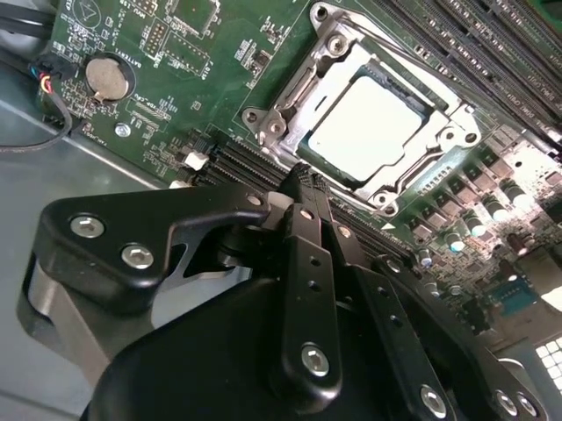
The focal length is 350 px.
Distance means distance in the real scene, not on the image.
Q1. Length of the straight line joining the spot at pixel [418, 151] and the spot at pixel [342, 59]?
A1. 5.9 centimeters

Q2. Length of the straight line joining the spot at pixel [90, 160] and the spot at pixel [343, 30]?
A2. 14.1 centimeters

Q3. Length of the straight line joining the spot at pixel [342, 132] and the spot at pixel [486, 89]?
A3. 6.7 centimeters

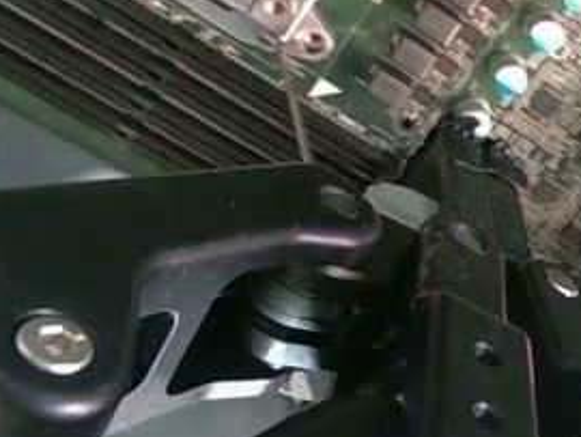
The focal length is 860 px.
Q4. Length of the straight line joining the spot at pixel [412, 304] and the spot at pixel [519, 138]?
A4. 13.1 centimeters

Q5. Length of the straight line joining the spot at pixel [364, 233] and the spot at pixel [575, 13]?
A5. 12.1 centimeters

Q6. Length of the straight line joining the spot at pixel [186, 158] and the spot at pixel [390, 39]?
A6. 6.6 centimeters

